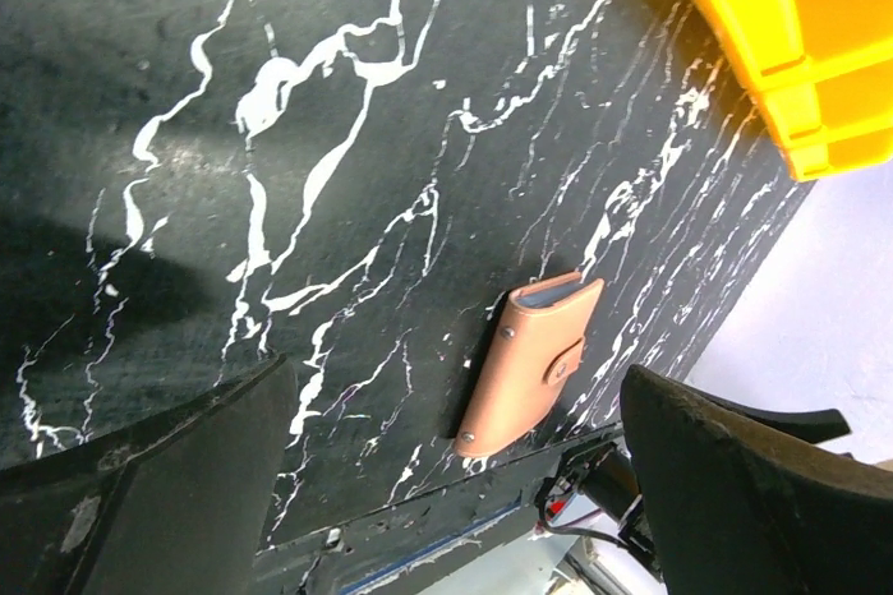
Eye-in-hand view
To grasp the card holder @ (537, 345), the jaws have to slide right.
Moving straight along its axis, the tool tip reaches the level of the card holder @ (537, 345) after 0.08 m.
